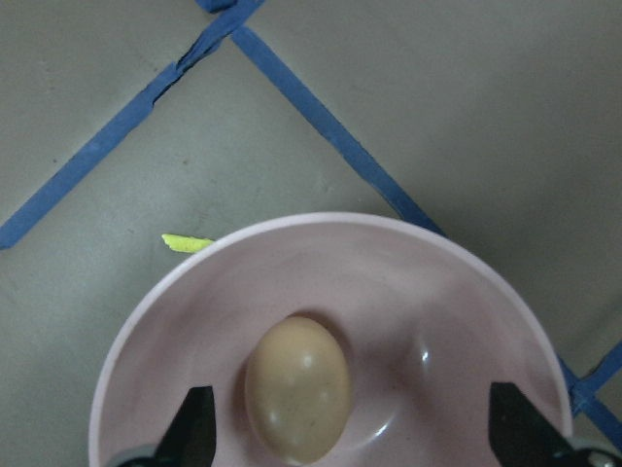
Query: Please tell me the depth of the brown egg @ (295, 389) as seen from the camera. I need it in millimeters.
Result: It's 174 mm away.
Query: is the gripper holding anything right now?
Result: no, nothing between its fingers
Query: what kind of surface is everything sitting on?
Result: it's a plain grey surface with strips of blue tape stuck across it.
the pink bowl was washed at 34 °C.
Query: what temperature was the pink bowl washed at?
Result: the pink bowl was washed at 34 °C.
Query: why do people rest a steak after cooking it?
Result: resting lets the juices settle back into the meat so it stays moist when you cut it.
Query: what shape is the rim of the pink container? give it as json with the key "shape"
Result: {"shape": "round"}
